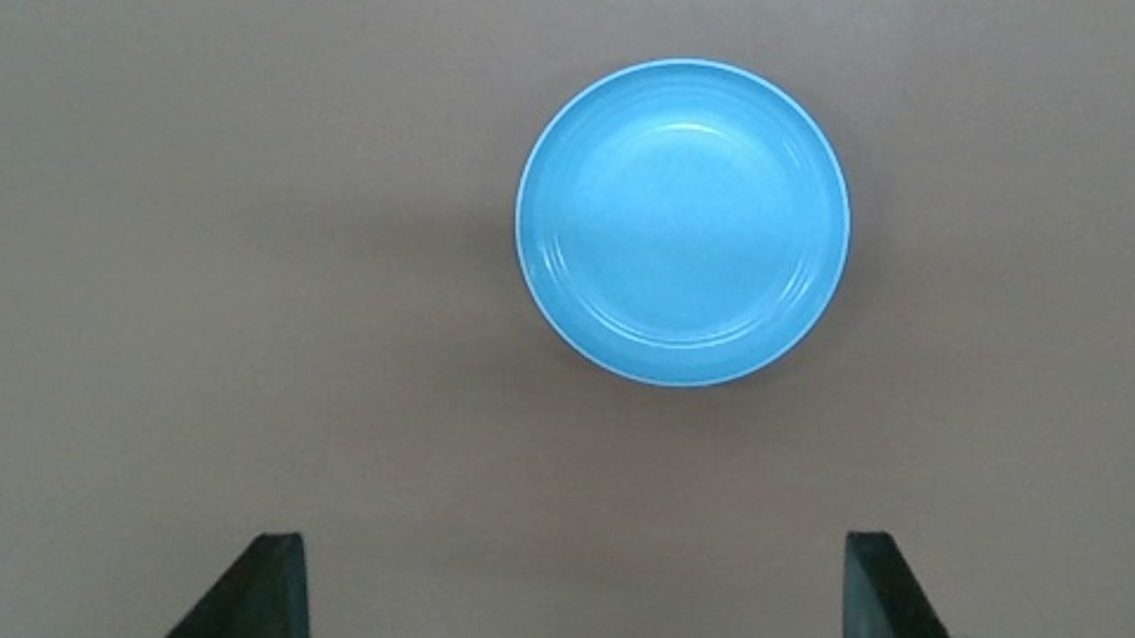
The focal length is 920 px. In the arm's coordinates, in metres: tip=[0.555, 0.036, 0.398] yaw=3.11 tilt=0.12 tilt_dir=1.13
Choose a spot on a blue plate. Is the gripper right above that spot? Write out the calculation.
Blue plate: pixel (684, 198)
Where the gripper would land: (650, 179)
Gap right in the picture ~ 0.020 m
Gap up in the picture ~ -0.011 m
Picture right, in the arm's axes = (cos(yaw), sin(yaw)) = (cos(3.11), sin(3.11)) = (-1.000, 0.032)
Picture up, in the arm's axes = (-sin(yaw), cos(yaw)) = (-0.032, -1.000)
Move = gap right * picture right + gap up * picture up = 0.020 * (-1.000, 0.032) + (-0.011) * (-0.032, -1.000) = (-0.020, 0.012) m
Target = tip + move = (0.555, 0.036) + (-0.020, 0.012) = (0.535, 0.048) m
Distance to move = sqrt((-0.020)**2 + 0.012**2) = 0.023 m
Lined up (within 0.02 m)? 0.023 >= 0.02, so no
